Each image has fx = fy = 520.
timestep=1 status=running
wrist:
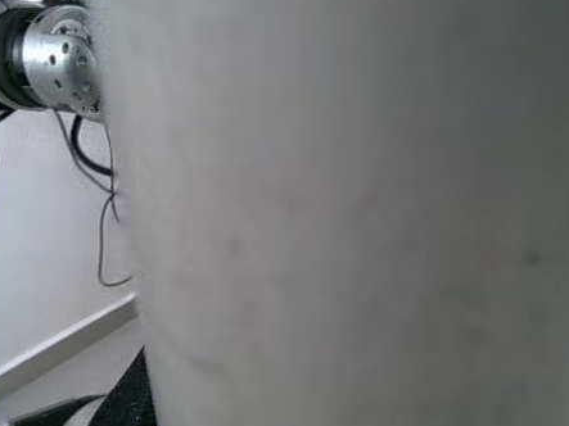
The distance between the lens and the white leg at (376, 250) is 60 mm.
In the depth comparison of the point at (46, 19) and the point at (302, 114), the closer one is the point at (302, 114).
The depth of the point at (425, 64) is 55 mm.
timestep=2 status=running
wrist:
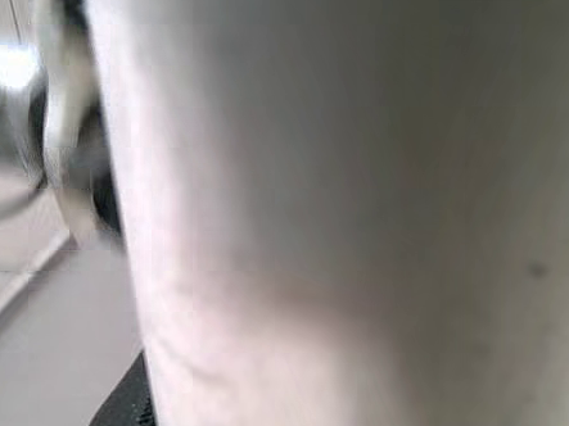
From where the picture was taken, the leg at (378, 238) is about 55 mm away.
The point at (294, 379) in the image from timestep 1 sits 64 mm from the camera.
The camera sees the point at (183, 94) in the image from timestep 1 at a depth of 62 mm.
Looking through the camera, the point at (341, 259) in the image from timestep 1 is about 61 mm away.
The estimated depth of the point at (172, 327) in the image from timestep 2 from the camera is 64 mm.
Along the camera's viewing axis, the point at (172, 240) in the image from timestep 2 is 62 mm out.
